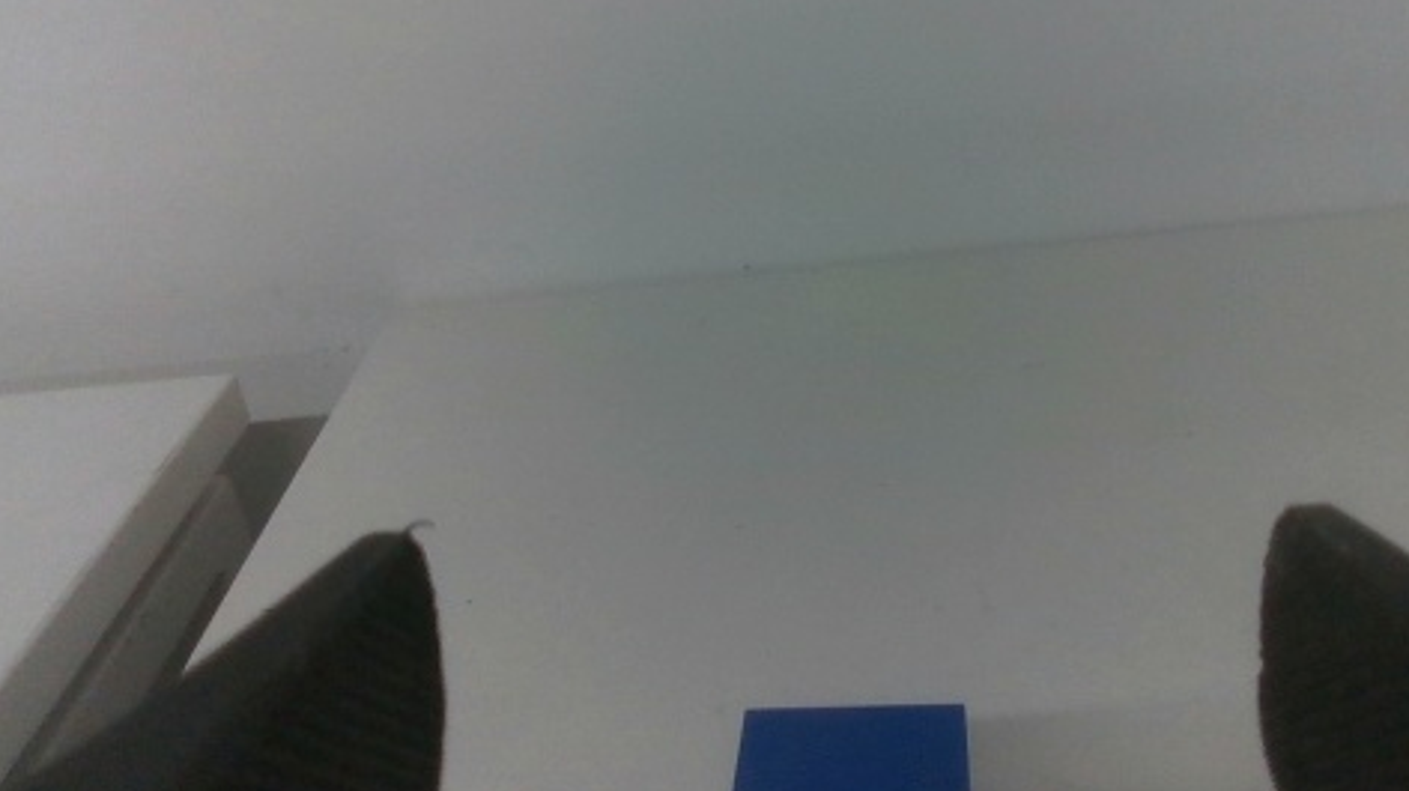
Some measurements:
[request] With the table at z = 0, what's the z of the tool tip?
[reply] 19.6 cm
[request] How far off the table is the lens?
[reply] 27.6 cm
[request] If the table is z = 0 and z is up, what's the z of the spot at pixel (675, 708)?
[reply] 0.0 cm
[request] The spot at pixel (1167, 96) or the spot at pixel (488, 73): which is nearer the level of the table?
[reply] the spot at pixel (1167, 96)
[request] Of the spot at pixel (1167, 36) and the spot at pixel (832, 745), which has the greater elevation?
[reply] the spot at pixel (1167, 36)
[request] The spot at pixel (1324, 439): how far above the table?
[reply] 0.0 cm
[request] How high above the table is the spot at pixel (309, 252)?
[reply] 3.3 cm
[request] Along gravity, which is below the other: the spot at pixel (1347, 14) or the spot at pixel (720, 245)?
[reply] the spot at pixel (720, 245)
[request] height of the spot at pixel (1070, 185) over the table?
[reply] 2.9 cm
